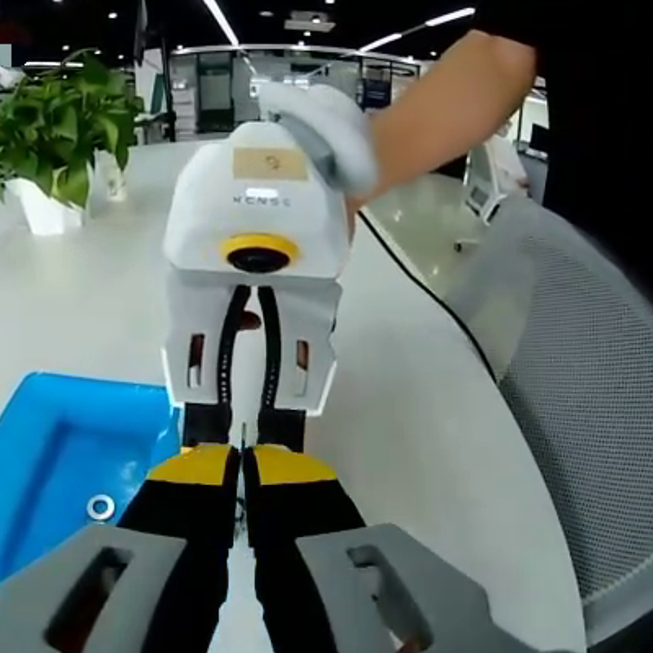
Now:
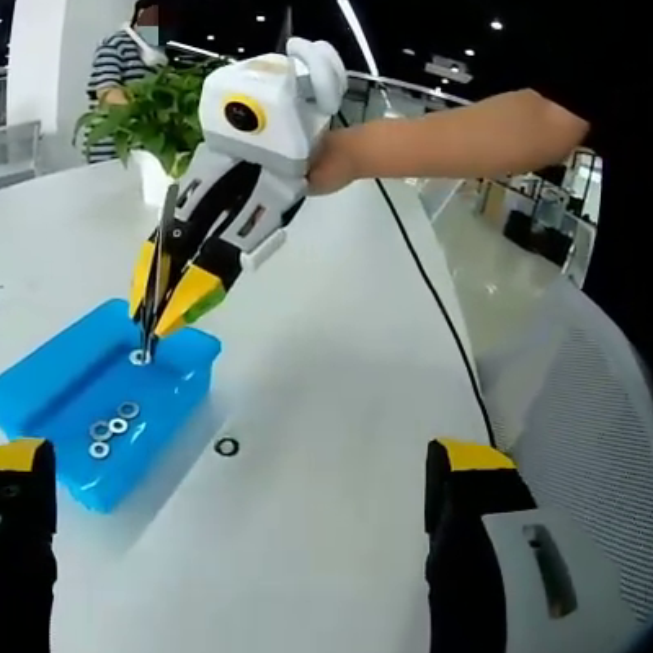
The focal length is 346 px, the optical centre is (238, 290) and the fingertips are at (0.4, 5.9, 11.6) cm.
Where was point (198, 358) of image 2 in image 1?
[158, 417]
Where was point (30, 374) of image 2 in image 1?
out of view
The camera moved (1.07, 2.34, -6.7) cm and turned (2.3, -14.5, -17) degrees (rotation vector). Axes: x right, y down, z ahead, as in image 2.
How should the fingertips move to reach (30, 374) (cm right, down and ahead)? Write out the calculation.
Same point in image 1: out of view, so can't triangulate
Depth ≈ 23.2 cm
Right of the camera ≈ -16.5 cm
Down from the camera ≈ 6.7 cm
Offset = (right, down, depth) - fingertips = (-16.5, 6.7, 23.2) - (0.4, 5.9, 11.6) = (-16.9, 0.8, 11.6) cm
Between the fingers? no
